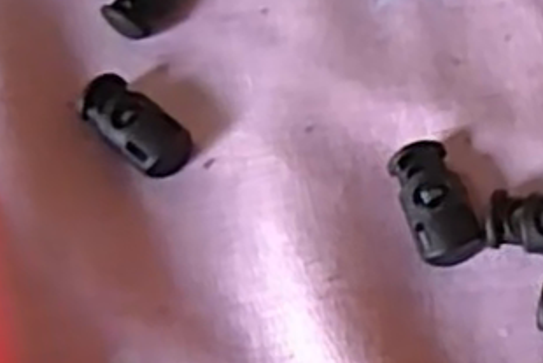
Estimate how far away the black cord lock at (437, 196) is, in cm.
26.0
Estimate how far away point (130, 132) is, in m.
0.269
